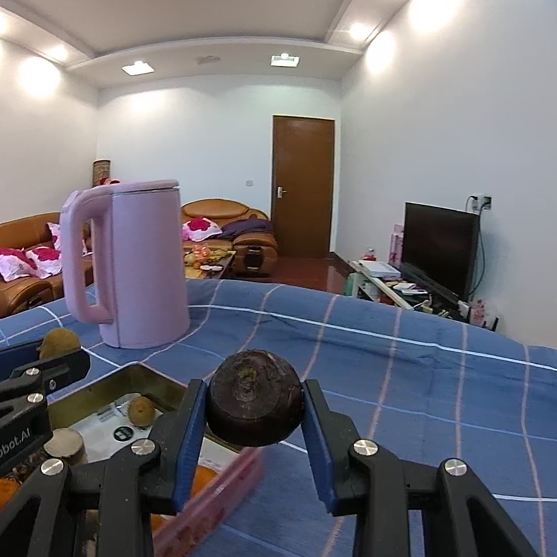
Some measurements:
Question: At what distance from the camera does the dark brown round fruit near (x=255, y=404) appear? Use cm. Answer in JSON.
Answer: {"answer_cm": 10.5}

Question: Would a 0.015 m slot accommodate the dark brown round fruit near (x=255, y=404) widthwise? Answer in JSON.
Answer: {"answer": false}

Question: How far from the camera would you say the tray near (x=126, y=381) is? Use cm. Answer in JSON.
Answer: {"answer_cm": 27.1}

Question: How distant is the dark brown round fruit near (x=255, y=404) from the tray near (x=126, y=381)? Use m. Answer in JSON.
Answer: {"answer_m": 0.207}

